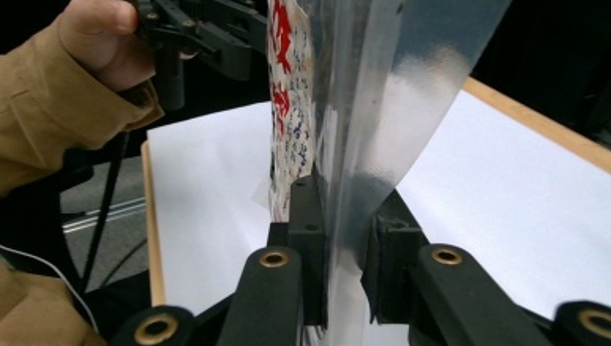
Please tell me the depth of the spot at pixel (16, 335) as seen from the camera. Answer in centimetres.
24.3 cm from the camera.
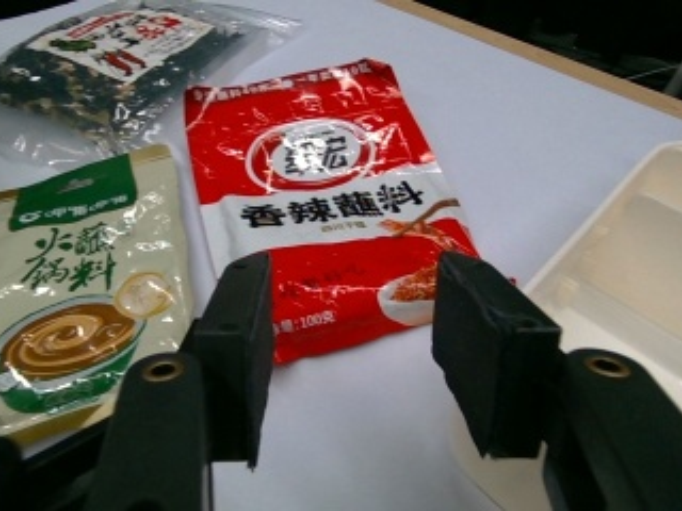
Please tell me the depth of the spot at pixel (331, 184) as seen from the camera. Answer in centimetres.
29.6 cm from the camera.
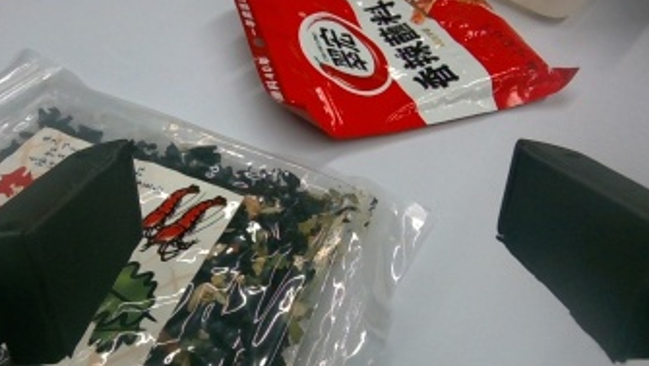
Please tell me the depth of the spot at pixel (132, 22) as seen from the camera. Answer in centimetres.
30.8 cm from the camera.
